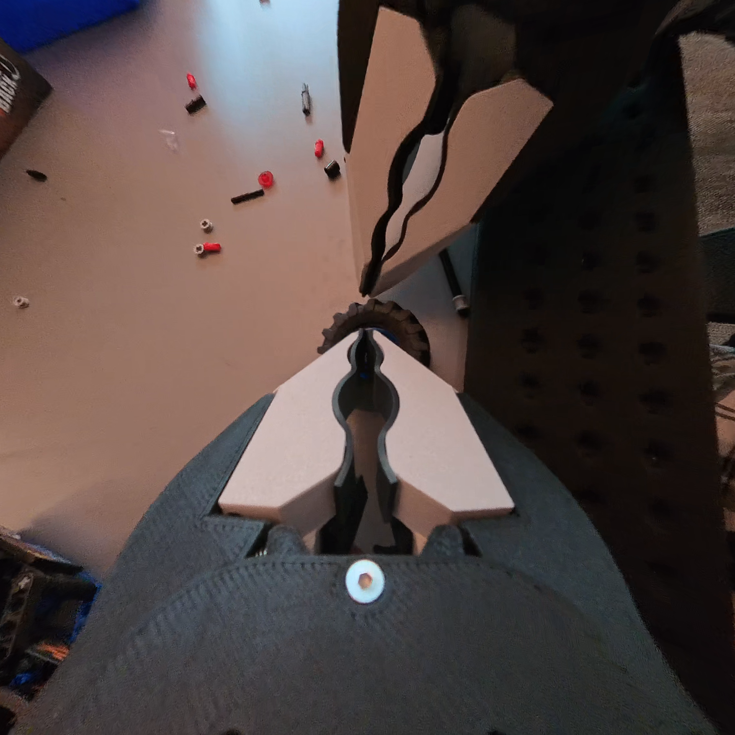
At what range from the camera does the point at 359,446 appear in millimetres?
165

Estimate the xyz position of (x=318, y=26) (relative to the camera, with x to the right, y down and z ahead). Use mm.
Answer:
(-39, -270, 244)

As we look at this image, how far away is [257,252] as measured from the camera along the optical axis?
20.5cm

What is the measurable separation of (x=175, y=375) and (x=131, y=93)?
0.865 ft

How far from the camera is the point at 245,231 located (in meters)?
0.211

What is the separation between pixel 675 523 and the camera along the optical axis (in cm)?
11.7

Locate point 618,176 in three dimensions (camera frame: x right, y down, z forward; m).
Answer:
(0.125, -0.095, 0.153)

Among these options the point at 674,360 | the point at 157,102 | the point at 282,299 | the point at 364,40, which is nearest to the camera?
the point at 364,40

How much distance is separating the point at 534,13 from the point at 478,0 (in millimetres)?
18

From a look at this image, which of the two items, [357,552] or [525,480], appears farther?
[357,552]

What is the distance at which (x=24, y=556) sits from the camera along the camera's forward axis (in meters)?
0.145

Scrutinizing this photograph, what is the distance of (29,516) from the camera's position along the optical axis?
18.8 cm

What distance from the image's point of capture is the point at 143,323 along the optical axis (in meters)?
0.207

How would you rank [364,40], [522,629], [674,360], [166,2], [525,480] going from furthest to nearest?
[166,2] → [674,360] → [364,40] → [525,480] → [522,629]

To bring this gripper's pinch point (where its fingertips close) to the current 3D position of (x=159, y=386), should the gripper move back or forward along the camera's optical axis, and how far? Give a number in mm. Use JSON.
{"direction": "forward", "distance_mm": 42}

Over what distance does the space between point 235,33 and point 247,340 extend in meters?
0.276

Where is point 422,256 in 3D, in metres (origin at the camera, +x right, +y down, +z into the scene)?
(0.025, -0.050, 0.140)

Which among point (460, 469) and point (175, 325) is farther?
point (175, 325)

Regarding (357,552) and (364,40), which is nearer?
(364,40)

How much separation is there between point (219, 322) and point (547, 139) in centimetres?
18.7

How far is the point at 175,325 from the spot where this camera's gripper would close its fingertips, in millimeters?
137

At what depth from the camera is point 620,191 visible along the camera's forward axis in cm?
15.1

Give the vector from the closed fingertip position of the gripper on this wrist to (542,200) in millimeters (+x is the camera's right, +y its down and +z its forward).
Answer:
(89, -70, 6)

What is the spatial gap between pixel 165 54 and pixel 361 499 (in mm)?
398

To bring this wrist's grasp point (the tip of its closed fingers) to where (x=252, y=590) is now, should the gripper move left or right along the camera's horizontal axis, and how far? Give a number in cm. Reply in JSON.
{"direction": "left", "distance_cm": 1.8}

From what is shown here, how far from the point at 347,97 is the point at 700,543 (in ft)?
0.687

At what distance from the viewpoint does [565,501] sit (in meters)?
0.065
